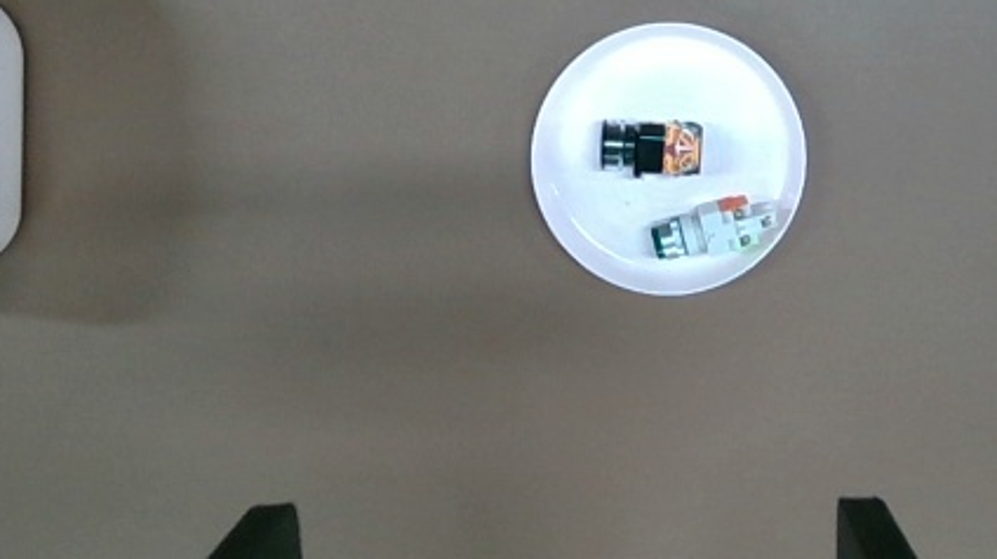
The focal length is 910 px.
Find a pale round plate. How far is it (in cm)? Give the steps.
Position in the image: (661, 71)
Edge pixels: (532, 159), (805, 159)
Apparent size = 805 − 532 = 273 px
True size ≈ 18.4 cm
Distance from the camera = focal length × true size / apparent size = 910 × 18.4 / 273 = 61.3 cm
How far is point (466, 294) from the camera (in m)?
0.648
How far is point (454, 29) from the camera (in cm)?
62.0
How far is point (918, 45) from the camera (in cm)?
61.2
